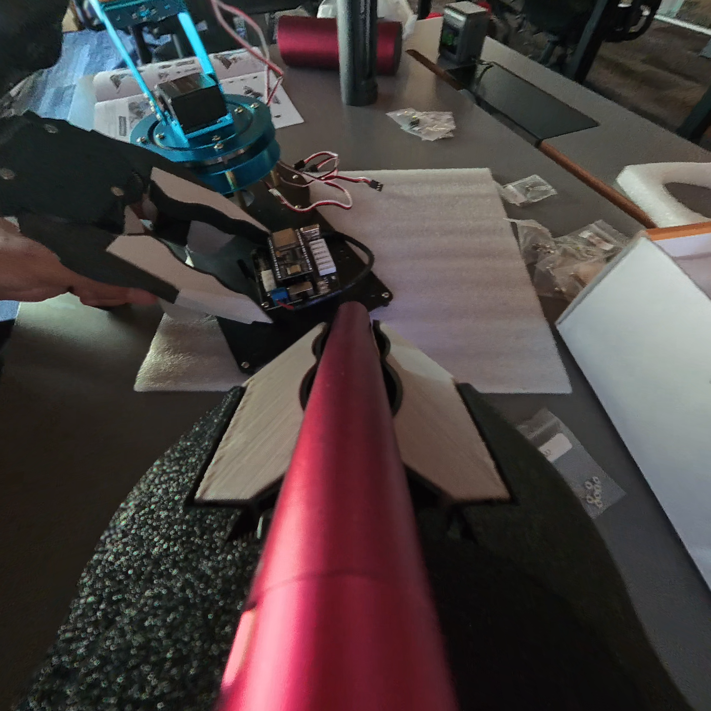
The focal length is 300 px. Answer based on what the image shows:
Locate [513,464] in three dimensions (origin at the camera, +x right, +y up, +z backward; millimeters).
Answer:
(37, -25, -69)

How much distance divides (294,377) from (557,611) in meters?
0.079

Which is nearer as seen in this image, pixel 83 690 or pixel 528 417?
pixel 83 690

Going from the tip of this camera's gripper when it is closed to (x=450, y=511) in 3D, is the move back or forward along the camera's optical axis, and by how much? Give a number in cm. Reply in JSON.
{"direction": "back", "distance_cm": 9.0}

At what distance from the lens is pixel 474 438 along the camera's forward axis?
76 millimetres

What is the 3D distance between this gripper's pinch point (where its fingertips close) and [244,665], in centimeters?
12.7

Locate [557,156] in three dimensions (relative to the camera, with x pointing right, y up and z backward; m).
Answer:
(0.249, 0.246, -0.369)

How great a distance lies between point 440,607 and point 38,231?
0.226 meters

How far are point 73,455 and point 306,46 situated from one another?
25.71 inches

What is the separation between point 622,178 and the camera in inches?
12.75

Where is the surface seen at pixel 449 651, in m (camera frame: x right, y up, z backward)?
(0.013, -0.040, -0.040)

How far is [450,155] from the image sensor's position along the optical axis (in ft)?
1.214

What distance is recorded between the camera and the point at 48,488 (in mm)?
187

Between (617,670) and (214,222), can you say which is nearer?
(617,670)

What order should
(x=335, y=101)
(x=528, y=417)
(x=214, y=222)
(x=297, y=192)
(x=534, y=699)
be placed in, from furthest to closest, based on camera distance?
(x=335, y=101) > (x=297, y=192) > (x=214, y=222) > (x=528, y=417) > (x=534, y=699)

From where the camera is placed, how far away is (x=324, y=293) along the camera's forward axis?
22.0 centimetres

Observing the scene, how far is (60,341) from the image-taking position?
244 millimetres

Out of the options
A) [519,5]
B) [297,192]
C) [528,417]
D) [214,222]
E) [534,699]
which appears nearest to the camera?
[534,699]

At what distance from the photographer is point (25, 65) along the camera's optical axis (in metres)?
0.118

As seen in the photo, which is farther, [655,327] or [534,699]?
[655,327]

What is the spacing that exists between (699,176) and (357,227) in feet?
1.204

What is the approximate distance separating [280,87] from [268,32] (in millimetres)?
733

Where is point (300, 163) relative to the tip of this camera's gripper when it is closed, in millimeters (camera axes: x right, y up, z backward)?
(-65, 216, -207)

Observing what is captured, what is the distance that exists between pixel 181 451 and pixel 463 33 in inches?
27.91

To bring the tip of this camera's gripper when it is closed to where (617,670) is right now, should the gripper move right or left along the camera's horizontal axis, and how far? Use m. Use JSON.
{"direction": "right", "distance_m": 0.035}

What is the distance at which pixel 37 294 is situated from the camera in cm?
20.7

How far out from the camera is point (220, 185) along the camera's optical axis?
24.9 centimetres
